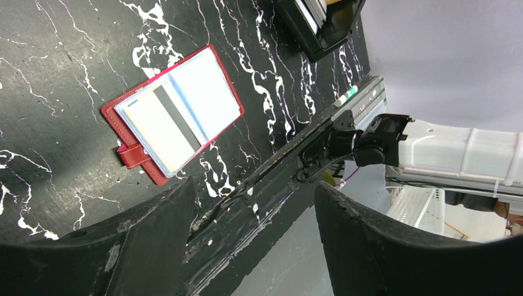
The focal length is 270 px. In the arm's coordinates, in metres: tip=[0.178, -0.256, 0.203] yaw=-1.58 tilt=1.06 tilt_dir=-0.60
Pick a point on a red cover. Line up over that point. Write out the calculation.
Red cover: pixel (131, 151)
Spot straight below the gripper: (133, 158)
Error right in the image ≈ -0.002 m
Error up in the image ≈ 0.007 m
Image right, in the arm's axes = (cos(yaw), sin(yaw)) = (cos(-1.58), sin(-1.58)) = (-0.009, -1.000)
Image up, in the arm's axes = (-sin(yaw), cos(yaw)) = (1.000, -0.009)
Move = error right × image right + error up × image up = -0.002 × (-0.009, -1.000) + 0.007 × (1.000, -0.009) = (0.007, 0.002) m
Target = tip + move = (0.178, -0.256) + (0.007, 0.002) = (0.185, -0.254) m
Distance to move = √(0.007² + 0.002²) = 0.007 m
Lined up before moving (within 0.02 m)? 0.007 < 0.02, so yes
